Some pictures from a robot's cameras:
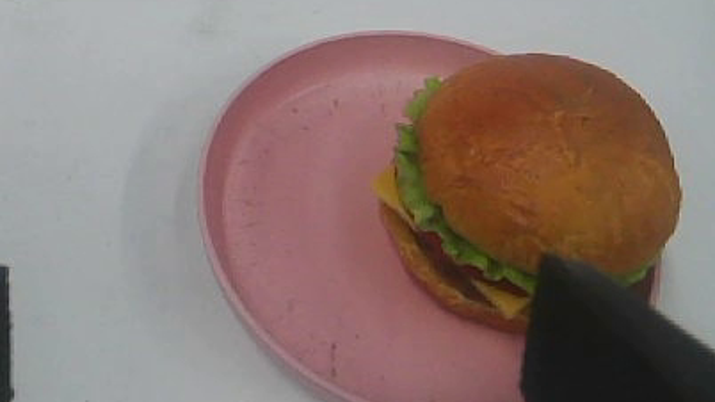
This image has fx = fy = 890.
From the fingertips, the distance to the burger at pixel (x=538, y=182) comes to 22.9 centimetres.
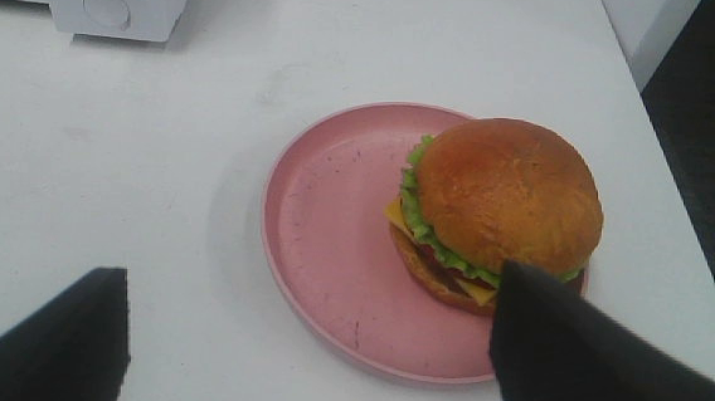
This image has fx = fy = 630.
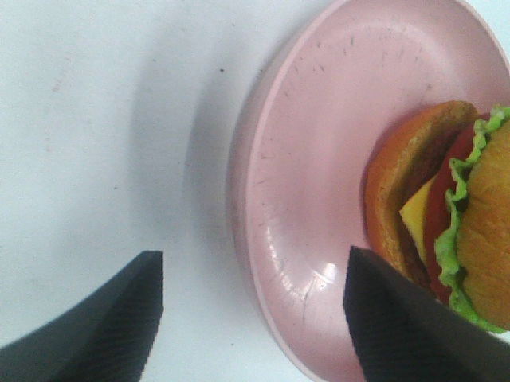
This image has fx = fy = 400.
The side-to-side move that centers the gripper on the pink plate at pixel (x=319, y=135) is 3.5 centimetres to the right.
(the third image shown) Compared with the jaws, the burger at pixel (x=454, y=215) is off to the right.
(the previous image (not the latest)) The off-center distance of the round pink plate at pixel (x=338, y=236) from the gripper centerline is 2.2 centimetres to the right.
